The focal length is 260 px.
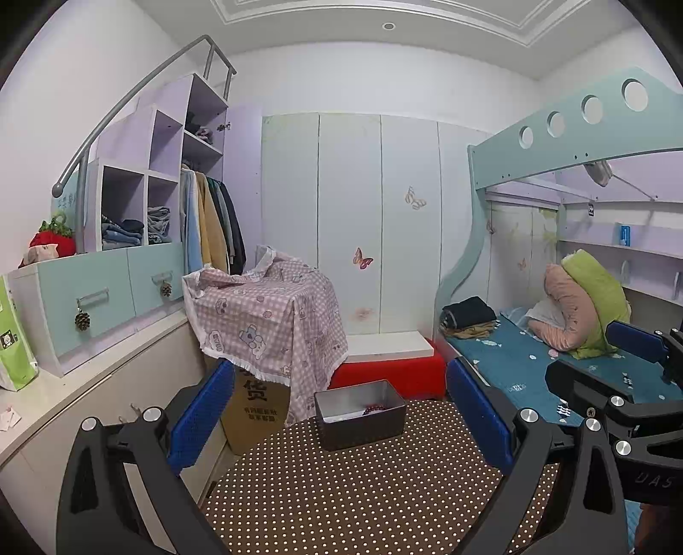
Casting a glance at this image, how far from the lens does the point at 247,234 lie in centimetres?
151.8

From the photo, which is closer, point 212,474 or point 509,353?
point 212,474

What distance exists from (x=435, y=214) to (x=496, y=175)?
0.494 metres

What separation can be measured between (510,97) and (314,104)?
5.355ft

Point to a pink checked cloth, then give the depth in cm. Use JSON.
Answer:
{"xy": [269, 312], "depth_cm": 90.6}

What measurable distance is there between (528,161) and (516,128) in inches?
8.03

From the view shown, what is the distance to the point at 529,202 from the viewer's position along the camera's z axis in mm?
1562

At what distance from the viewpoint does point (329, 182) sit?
1562 millimetres

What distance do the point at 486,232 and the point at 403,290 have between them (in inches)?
29.01

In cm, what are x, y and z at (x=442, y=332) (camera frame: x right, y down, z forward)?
(64.3, 29.7, 160.6)

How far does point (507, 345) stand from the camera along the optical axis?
1302 millimetres

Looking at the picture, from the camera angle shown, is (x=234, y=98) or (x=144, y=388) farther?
(x=234, y=98)

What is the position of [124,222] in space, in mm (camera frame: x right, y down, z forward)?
(-809, -237, 704)

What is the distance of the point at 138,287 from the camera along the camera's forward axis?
725 mm

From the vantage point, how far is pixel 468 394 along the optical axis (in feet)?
0.285

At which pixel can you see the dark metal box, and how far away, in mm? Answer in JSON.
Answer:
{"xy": [361, 421], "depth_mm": 382}

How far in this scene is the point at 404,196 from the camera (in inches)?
62.54

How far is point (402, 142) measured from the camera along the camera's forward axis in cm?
151.9

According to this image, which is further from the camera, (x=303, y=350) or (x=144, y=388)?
(x=303, y=350)
